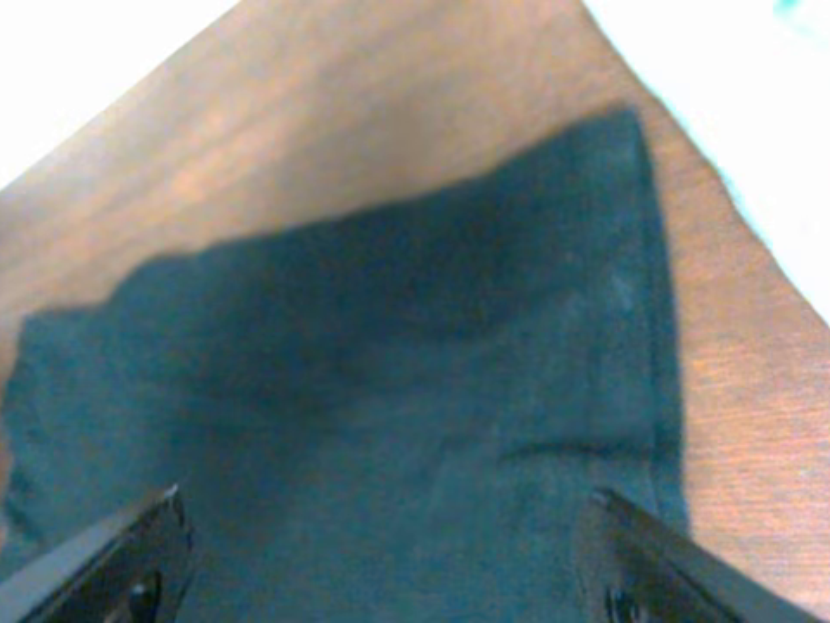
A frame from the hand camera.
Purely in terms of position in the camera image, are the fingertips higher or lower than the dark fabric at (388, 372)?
Lower.
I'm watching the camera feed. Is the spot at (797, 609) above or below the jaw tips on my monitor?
Below.
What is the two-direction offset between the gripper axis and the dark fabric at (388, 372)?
Right: 0.3 cm; down: 7.8 cm.
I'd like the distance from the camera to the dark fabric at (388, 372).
Approx. 28.8 cm.
